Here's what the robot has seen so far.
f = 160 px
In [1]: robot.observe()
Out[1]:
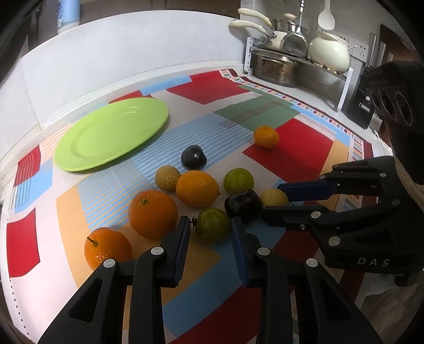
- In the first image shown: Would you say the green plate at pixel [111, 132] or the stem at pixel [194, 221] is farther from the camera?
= green plate
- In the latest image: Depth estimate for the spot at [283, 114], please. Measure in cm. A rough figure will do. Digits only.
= 30
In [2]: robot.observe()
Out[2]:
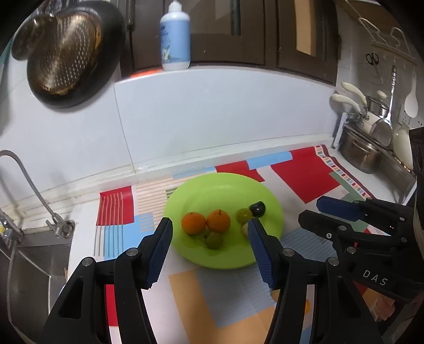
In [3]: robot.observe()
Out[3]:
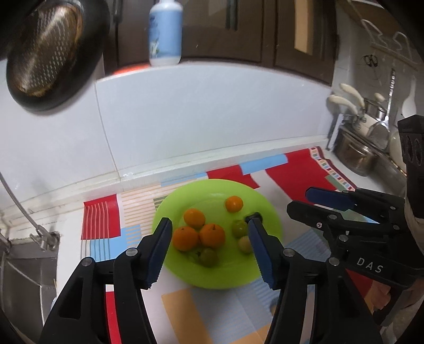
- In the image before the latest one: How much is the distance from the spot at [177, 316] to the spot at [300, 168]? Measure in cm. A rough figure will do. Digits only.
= 45
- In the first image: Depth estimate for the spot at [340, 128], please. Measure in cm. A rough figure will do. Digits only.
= 29
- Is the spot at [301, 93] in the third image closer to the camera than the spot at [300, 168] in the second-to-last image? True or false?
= true
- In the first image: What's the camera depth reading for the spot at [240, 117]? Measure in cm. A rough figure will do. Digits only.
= 27
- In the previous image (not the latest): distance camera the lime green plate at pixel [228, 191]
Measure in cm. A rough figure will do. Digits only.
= 34
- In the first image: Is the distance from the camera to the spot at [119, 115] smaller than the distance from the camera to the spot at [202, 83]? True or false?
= true
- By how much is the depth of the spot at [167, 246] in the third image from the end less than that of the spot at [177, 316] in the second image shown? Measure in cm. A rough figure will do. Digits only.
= 8
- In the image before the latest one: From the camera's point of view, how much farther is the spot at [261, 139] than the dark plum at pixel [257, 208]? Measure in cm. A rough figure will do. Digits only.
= 14
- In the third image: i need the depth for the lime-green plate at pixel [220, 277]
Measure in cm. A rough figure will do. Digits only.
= 19
